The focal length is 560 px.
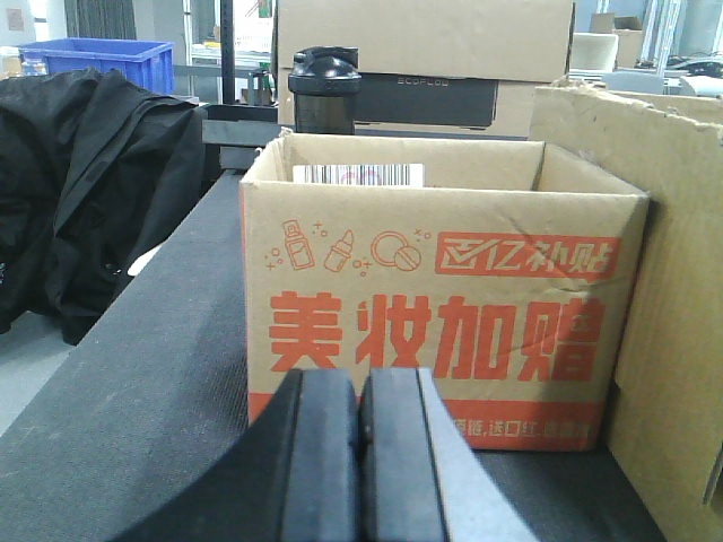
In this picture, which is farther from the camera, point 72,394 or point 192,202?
point 192,202

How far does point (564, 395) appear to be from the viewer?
30.8cm

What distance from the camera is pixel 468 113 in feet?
3.068

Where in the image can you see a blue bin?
[102,63]

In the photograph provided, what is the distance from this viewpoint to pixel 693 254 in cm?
24.6

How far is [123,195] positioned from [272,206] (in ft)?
2.799

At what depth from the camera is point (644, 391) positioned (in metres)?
0.281

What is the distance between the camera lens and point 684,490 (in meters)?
0.249

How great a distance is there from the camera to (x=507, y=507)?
6.8cm

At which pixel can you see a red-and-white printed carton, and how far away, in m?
(441,294), 0.285 m

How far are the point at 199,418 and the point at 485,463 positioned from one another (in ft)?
0.540

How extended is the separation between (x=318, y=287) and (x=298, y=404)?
0.195 metres

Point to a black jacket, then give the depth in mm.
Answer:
(90, 192), 1006 mm

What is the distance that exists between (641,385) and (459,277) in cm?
10.7

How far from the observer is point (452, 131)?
37.70 inches

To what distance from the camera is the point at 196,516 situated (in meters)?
0.064

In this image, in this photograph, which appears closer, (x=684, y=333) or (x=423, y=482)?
(x=423, y=482)

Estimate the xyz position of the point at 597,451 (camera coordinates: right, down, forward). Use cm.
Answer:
(14.2, 11.7, 32.2)

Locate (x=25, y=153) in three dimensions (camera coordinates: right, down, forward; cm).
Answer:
(-57.6, -16.6, 100.5)

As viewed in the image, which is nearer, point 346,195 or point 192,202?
point 346,195
